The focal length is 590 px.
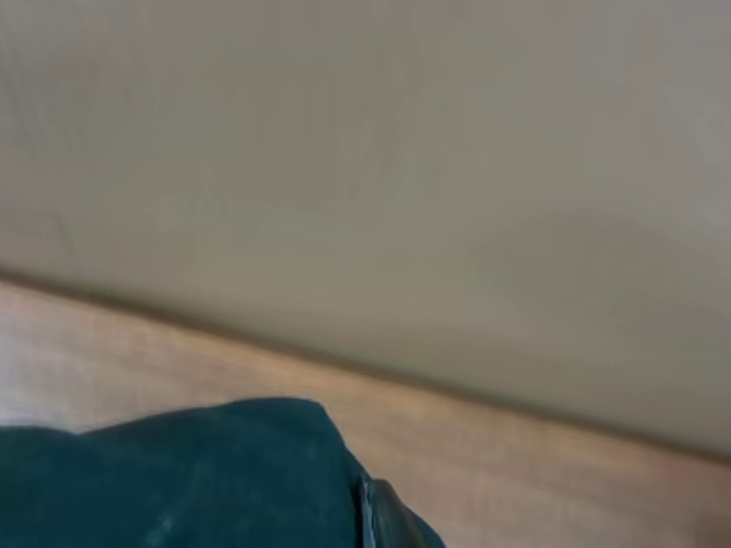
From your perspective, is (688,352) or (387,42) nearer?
(387,42)

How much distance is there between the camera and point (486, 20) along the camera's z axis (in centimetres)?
16.0

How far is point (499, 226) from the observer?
22.9cm

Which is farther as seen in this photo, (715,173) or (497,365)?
(497,365)

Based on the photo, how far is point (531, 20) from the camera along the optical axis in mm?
158

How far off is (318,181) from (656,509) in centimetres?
28.4

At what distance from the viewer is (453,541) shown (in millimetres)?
307

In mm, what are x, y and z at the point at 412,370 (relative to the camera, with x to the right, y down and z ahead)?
(27, 57, 347)

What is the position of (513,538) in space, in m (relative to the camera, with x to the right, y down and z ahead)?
(0.080, 0.143, 0.315)

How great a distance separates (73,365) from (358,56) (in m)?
0.241

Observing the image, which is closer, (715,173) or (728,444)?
(715,173)

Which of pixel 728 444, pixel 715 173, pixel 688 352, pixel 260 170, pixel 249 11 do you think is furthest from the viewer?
pixel 728 444

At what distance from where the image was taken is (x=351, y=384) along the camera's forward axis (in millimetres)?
347

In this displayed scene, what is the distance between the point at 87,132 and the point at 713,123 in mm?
214

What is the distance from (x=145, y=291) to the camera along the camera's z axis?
32.0cm

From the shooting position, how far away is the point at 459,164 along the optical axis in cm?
20.6

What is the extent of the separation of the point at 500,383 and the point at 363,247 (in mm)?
139

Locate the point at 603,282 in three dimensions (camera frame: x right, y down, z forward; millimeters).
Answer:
(99, 4, 248)

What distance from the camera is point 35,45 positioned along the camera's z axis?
19.0cm

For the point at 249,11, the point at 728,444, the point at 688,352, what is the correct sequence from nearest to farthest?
the point at 249,11 → the point at 688,352 → the point at 728,444

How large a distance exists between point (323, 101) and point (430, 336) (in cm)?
15.6

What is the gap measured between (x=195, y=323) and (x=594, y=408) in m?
0.241

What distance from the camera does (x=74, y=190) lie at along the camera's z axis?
0.833 feet
